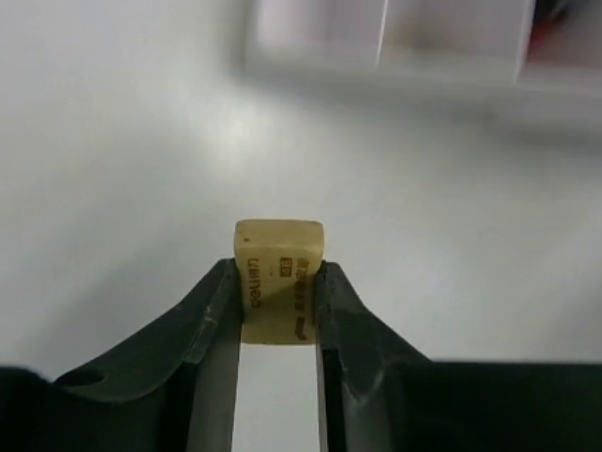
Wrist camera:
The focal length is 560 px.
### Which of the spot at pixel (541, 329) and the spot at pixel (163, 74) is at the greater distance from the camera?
spot at pixel (541, 329)

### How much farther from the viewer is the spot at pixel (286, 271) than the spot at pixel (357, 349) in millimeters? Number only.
46

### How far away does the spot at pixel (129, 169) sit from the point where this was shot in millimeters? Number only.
289

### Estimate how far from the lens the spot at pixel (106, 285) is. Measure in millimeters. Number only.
293

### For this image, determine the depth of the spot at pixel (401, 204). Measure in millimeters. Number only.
323

